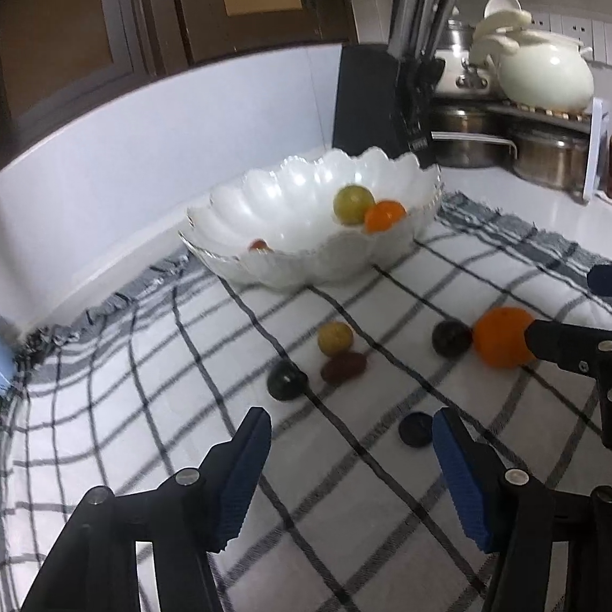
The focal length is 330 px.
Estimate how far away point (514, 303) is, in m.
0.255
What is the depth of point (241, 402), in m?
0.223
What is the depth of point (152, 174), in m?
0.351
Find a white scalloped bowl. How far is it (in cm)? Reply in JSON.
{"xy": [302, 270], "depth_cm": 25.4}
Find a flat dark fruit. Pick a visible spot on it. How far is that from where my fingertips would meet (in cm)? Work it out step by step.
Where the fingertips would meet: at (350, 414), depth ≈ 13.1 cm
Flat dark fruit: at (415, 429), depth ≈ 17.9 cm
Ahead = object depth − fingertip depth = 17.9 − 13.1 = 4.8 cm
Right of the fingertips ≈ 3.7 cm
Down from the fingertips ≈ 2.3 cm
Straight-line distance = √(ahead² + right² + down²) = √(4.8² + 3.7² + 2.3²) = 6.5 cm
